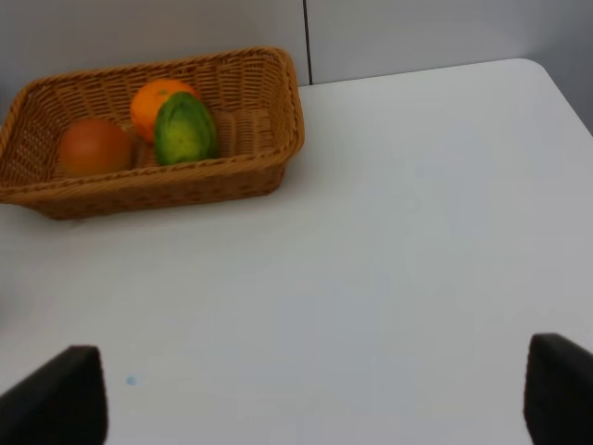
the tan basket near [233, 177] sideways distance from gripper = left 61mm
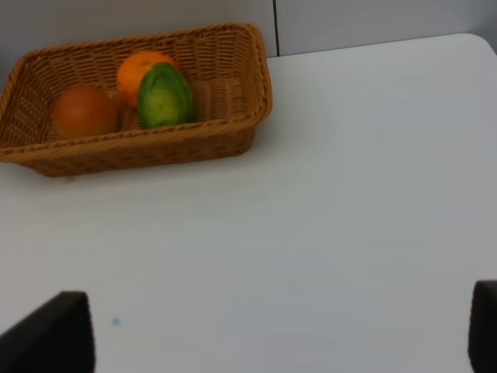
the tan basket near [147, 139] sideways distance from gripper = left 117mm
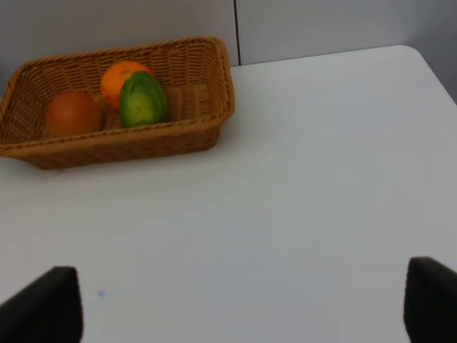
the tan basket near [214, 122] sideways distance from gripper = left 19mm
